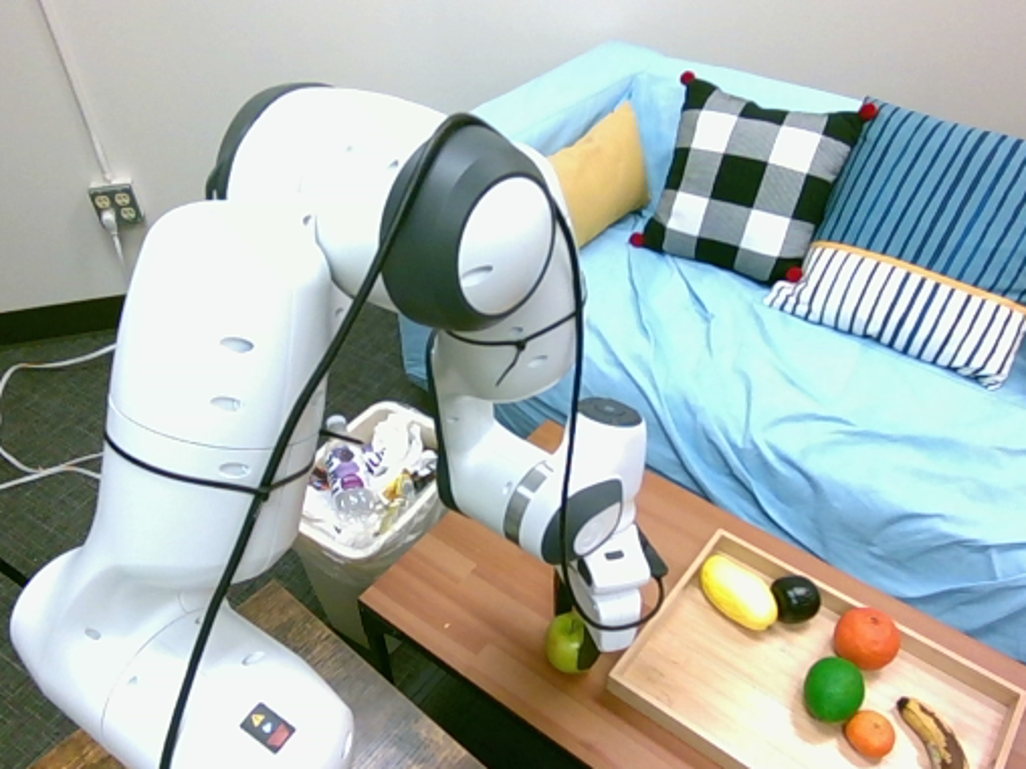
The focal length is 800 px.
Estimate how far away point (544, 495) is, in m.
0.740
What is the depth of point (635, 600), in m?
0.834
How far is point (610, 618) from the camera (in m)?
0.832
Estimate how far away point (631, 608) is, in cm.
83.5
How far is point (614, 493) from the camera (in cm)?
75.5
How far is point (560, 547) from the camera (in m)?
0.738
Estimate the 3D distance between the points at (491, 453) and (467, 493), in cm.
4.6
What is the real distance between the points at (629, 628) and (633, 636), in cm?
1.4
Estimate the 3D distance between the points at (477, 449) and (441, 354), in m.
0.139
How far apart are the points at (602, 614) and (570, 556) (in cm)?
11.6
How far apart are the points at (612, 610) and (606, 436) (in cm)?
19.0
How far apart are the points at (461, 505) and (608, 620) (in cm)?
19.9
